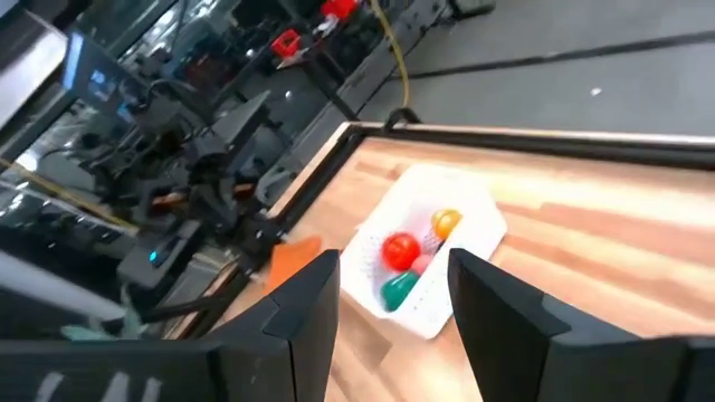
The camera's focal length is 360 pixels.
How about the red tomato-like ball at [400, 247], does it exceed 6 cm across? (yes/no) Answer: no
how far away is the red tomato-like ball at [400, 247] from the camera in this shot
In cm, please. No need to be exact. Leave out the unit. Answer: 49
